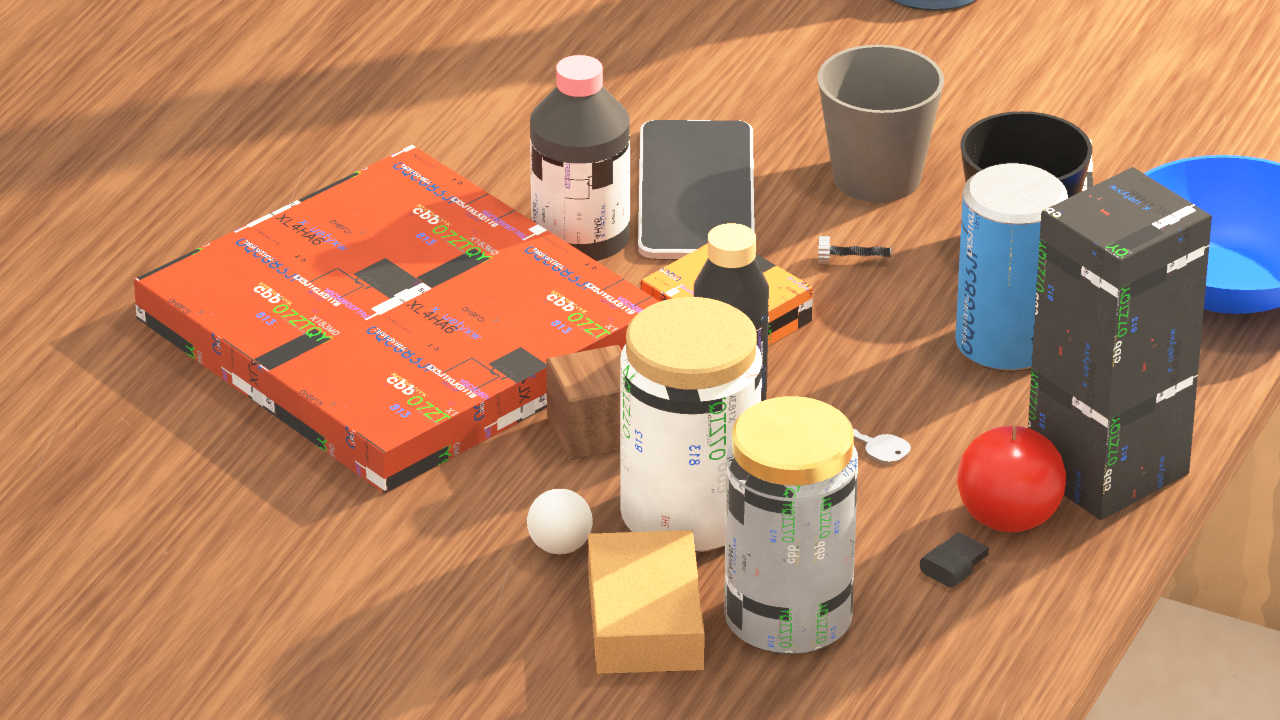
- For this image, determine the depth of the jar located at (790, 525). Report lengths in feet. Leave out the unit.
= 8.8
- Using depth, how far is the bolt located at (846, 250) from the cup located at (879, 118) in feet? Leave out the unit.
= 0.3
- Please tell me the depth of the can located at (1001, 263) as seen from the camera. Report lengths in feet. Leave out the unit.
= 9.6
- How do pixel (1181, 587) and pixel (904, 113) compare, which is closer to the camera?
= pixel (904, 113)
- How much distance separates the camera from pixel (1031, 523) in feet? Leave out the unit.
= 9.3
- Camera-to-bolt located at (846, 250) range in feet? Leave out the unit.
= 10.1
- depth of the cup located at (879, 118)
Report lengths in feet. Leave out the unit.
= 10.1
